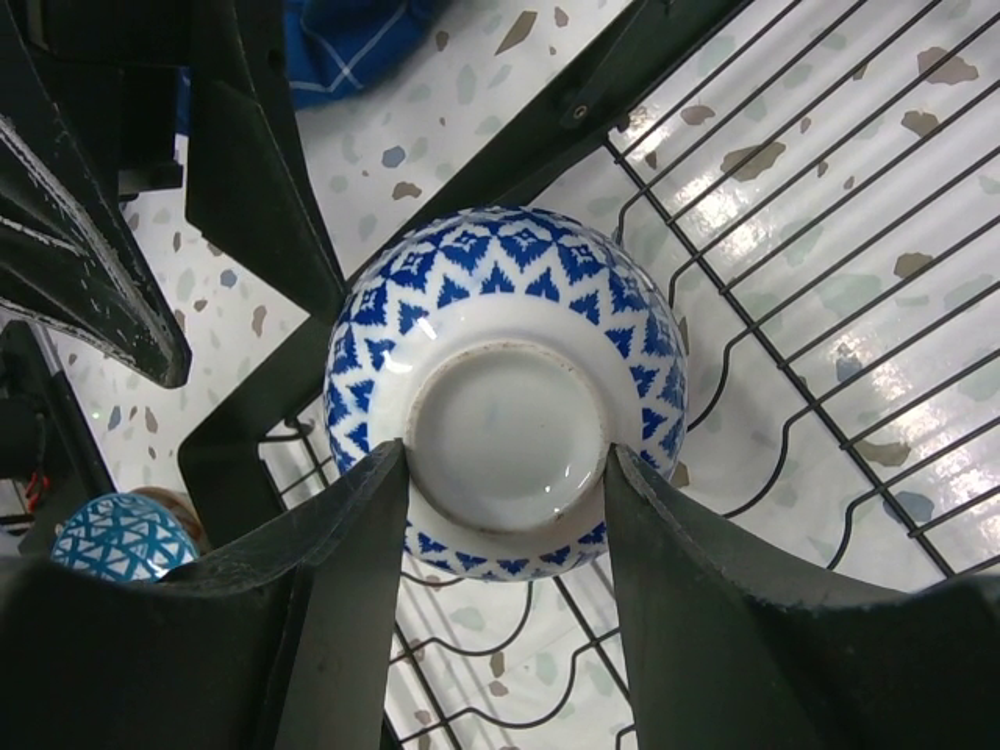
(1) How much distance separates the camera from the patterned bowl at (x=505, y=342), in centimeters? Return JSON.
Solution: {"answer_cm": 13.9}
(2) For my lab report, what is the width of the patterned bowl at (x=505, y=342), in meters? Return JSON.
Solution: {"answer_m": 0.081}
